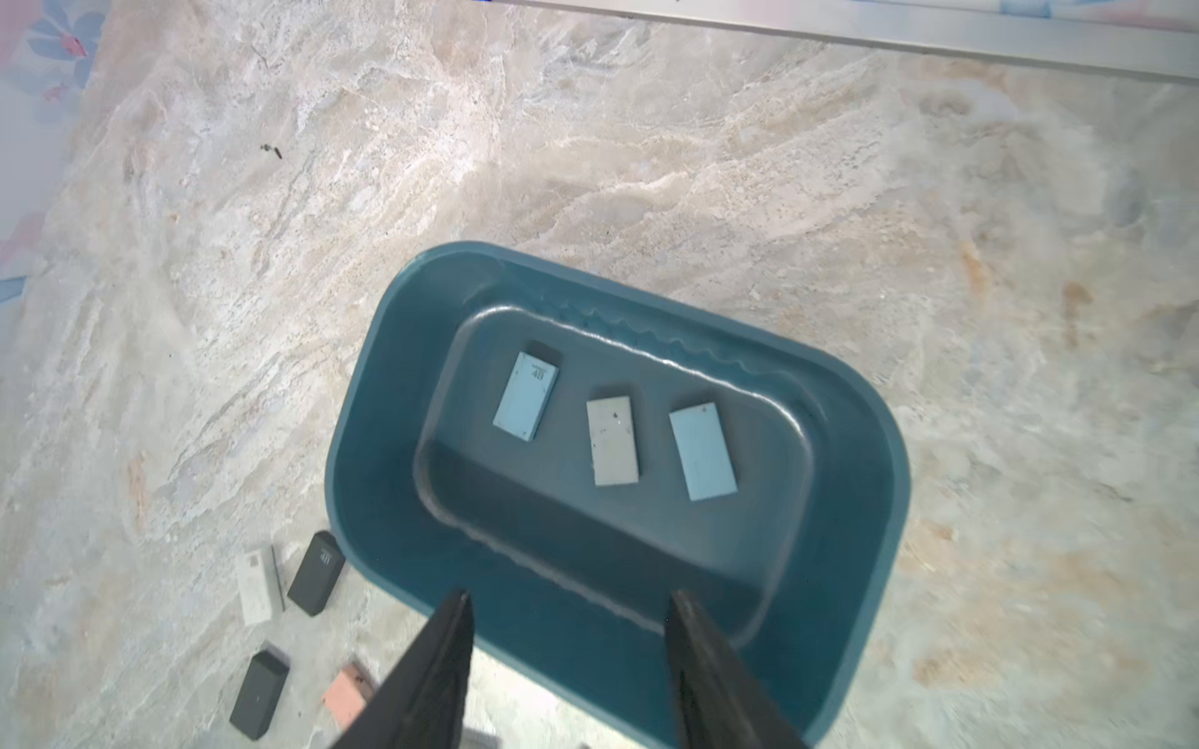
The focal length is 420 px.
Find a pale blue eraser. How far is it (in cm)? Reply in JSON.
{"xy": [526, 394], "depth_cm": 24.6}
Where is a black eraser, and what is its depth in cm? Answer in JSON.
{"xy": [322, 563], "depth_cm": 27.4}
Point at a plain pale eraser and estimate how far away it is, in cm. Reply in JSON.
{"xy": [609, 414], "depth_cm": 23.5}
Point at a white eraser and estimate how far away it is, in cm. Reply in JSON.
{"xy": [256, 563], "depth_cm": 28.7}
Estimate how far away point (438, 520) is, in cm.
25.9
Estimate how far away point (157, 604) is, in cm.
31.4
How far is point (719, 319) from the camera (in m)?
0.175
